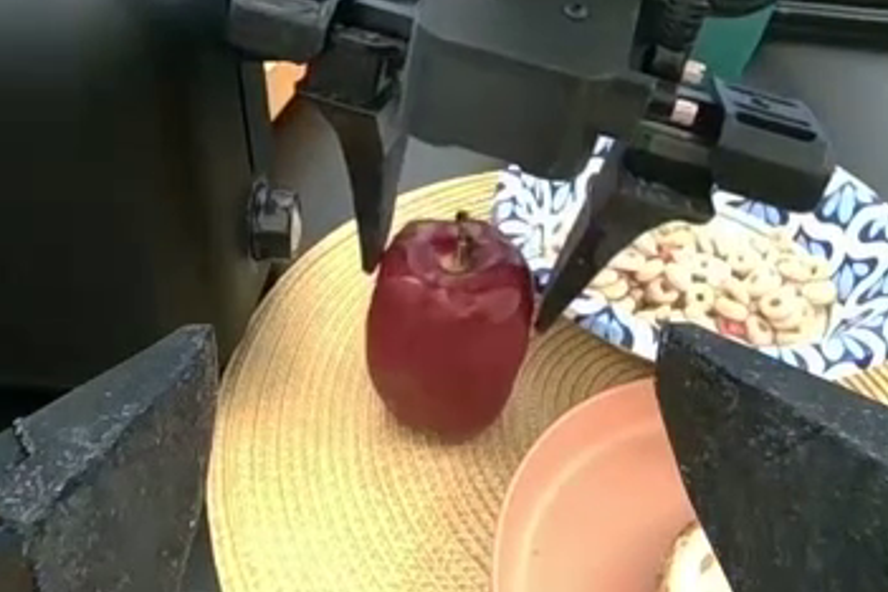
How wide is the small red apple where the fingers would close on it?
5.9 cm.

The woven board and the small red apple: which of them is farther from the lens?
The woven board.

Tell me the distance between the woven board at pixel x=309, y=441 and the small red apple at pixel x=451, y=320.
8.6 cm.

